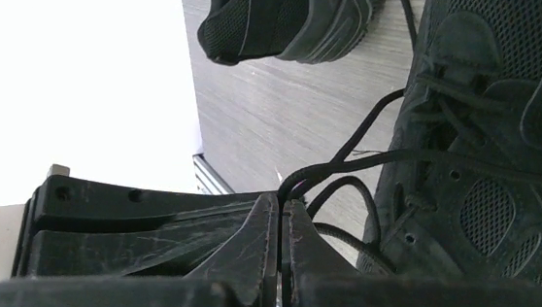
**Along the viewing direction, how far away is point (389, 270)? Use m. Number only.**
0.170

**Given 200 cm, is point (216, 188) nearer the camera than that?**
yes

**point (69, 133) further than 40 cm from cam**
yes

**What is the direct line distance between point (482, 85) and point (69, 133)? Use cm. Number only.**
74.6

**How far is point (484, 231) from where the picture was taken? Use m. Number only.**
0.154

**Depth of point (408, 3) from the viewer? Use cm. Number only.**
25.7

